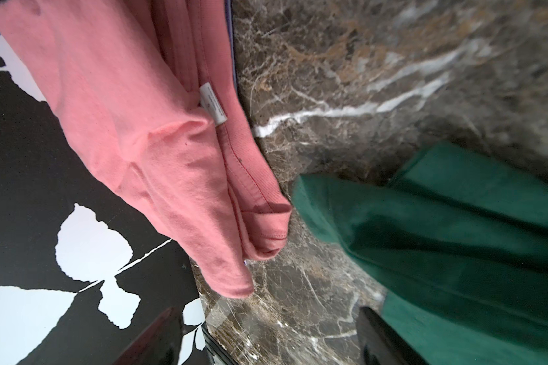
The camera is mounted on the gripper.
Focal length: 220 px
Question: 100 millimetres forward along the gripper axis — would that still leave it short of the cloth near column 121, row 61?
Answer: no

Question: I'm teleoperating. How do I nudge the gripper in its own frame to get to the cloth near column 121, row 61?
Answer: 2.9 inches to the left / 3.7 inches up / 2.7 inches forward

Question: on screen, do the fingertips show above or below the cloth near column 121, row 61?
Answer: below

